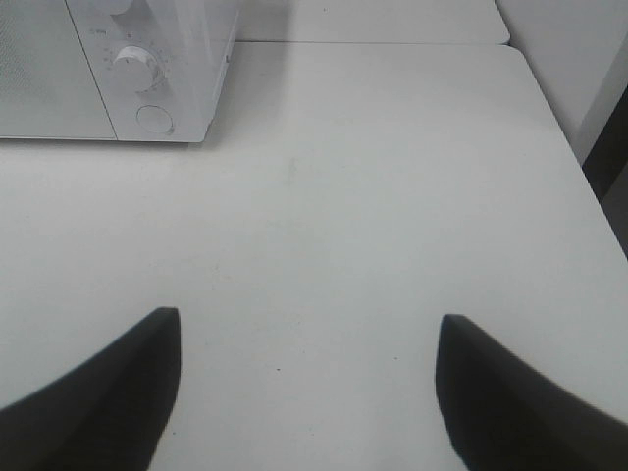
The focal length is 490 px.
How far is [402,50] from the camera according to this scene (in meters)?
0.665

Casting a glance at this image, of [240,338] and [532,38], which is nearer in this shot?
[240,338]

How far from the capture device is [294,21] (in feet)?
2.368

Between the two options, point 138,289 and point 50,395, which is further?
point 138,289

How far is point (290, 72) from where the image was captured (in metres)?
0.636

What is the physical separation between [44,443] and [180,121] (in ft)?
1.531

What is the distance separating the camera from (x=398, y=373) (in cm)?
36.3

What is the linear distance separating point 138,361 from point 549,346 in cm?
35.9

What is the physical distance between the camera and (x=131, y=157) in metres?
0.533

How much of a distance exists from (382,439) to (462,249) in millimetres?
183

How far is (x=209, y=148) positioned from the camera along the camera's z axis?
54.1 centimetres

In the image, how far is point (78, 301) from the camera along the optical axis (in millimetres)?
411

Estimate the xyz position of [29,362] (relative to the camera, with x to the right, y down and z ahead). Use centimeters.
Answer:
(-21.6, 11.0, 37.6)

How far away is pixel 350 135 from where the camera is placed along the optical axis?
1.801 feet

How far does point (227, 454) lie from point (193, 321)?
4.24 inches

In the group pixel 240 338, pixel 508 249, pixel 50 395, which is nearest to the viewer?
pixel 50 395

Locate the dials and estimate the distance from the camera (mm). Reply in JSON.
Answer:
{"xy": [138, 67], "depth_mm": 442}

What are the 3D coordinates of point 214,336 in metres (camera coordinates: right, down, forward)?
(-0.078, 0.093, 0.387)
